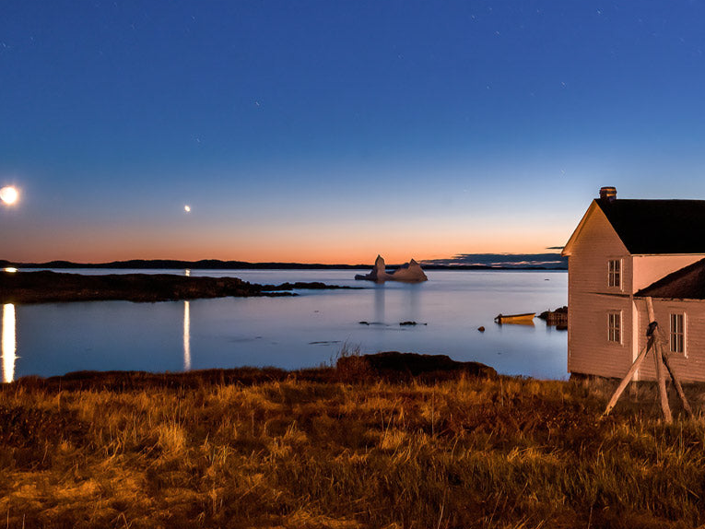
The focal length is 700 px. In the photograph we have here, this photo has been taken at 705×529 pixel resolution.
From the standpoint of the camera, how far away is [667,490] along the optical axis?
729cm

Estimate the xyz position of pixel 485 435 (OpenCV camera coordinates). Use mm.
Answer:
(1942, 2503, 10095)

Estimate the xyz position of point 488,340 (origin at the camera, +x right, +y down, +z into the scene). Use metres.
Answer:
(12.01, 6.72, 61.01)

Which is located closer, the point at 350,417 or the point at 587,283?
the point at 350,417

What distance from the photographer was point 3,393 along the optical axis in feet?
49.4

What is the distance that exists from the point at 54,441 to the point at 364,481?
4.59 m

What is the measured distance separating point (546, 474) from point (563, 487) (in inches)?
14.8

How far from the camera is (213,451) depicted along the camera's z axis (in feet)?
29.8

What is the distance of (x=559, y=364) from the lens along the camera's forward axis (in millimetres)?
44964

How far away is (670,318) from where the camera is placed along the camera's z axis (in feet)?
82.0

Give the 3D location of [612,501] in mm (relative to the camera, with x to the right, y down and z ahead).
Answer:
(2693, 2461, 7066)

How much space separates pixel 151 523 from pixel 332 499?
5.77 ft

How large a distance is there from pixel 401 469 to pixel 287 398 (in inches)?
269

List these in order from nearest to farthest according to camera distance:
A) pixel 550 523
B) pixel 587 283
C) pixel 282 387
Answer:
1. pixel 550 523
2. pixel 282 387
3. pixel 587 283

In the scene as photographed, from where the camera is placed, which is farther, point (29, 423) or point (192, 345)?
point (192, 345)

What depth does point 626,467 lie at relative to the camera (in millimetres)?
8019

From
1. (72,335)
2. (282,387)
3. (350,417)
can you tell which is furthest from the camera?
(72,335)

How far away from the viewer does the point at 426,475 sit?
795 centimetres

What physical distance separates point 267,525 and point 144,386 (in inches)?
478

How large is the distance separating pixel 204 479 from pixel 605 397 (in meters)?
10.0

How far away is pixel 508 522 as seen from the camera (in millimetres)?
6418

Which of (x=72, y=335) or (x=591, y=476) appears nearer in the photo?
(x=591, y=476)

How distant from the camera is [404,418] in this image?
1158 cm
